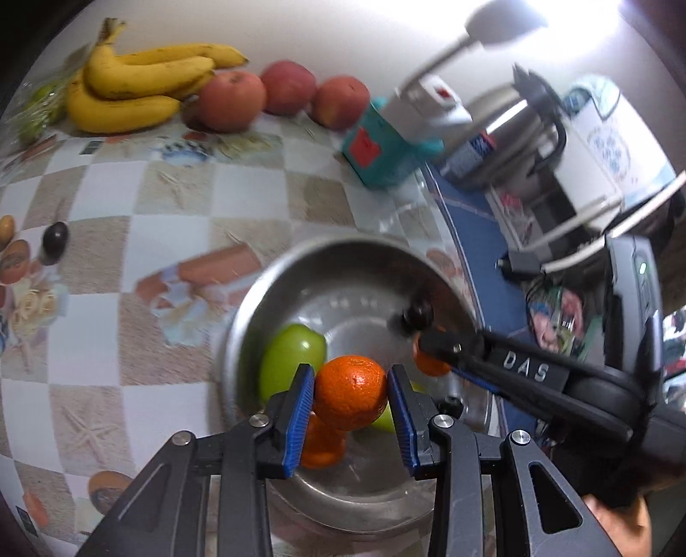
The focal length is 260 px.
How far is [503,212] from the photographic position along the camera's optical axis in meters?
0.496

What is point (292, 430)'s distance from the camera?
2.84 inches

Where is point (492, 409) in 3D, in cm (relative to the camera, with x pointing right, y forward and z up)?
(17.6, 26.5, -13.1)

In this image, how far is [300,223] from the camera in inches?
8.55

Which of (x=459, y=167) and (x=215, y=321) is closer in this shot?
(x=215, y=321)

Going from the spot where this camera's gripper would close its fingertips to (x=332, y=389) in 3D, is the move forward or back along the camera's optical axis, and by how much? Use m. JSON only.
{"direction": "back", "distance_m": 0.027}

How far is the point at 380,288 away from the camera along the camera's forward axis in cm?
23.3

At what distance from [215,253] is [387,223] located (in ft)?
0.591

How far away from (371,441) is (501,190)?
630mm

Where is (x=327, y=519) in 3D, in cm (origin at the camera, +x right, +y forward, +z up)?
(-1.2, 12.2, -13.5)

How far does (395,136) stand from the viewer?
8.46 inches

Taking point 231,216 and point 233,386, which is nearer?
point 233,386

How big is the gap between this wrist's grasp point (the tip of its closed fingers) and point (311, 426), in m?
0.043

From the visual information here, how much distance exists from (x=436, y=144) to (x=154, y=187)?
0.906 ft

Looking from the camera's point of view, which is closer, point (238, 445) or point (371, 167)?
point (238, 445)

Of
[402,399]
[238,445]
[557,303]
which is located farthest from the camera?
[557,303]

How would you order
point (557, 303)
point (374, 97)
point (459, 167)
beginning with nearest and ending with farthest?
point (374, 97)
point (459, 167)
point (557, 303)

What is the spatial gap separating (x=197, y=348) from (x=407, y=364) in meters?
0.170

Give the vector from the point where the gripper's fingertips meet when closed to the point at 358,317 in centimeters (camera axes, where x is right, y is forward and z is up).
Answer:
(0.9, 8.5, 2.1)

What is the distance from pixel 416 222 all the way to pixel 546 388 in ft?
0.870

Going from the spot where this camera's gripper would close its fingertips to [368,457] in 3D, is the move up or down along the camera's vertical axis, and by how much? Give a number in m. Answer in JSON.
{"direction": "down", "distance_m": 0.086}

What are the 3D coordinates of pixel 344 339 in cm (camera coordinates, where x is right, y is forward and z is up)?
(-0.3, 20.3, -3.0)

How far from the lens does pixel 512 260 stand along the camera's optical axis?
1.193 ft

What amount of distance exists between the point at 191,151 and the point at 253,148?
0.063m

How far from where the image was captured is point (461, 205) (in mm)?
394

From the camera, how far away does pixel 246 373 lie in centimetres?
13.7

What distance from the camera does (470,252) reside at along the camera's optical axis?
34.9 cm
